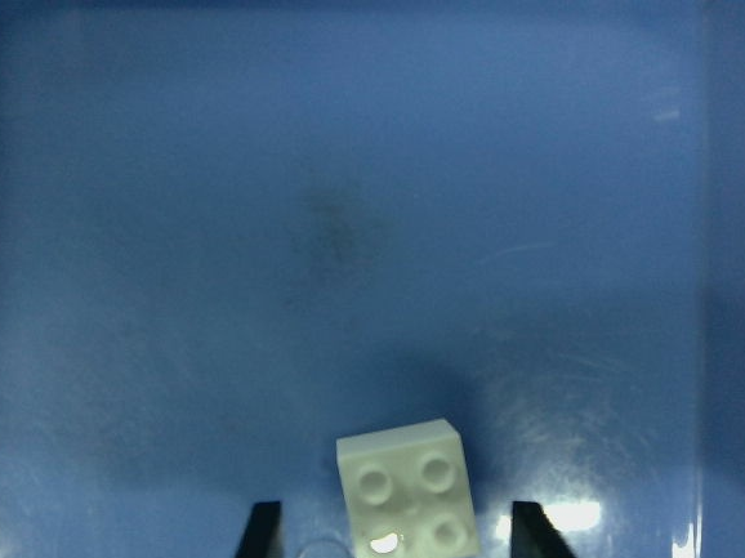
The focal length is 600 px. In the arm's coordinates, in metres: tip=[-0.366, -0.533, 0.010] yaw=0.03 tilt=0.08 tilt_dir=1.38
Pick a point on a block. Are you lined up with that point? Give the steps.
Block: pixel (405, 482)
Spot straight below the gripper: (401, 525)
Gap right in the image: about 0.000 m
Gap up in the image: about 0.013 m
Image right, in the arm's axes = (cos(yaw), sin(yaw)) = (cos(0.03), sin(0.03)) = (1.000, 0.030)
Image up, in the arm's axes = (-sin(yaw), cos(yaw)) = (-0.030, 1.000)
Move = gap right * image right + gap up * image up = 0.000 * (1.000, 0.030) + 0.013 * (-0.030, 1.000) = (0.000, 0.013) m
Goal = tip + move = (-0.366, -0.533) + (0.000, 0.013) = (-0.366, -0.520) m
Length of the move = sqrt(0.000^2 + 0.013^2) = 0.013 m
Lined up (within 0.02 m)? 0.013 < 0.02, so yes
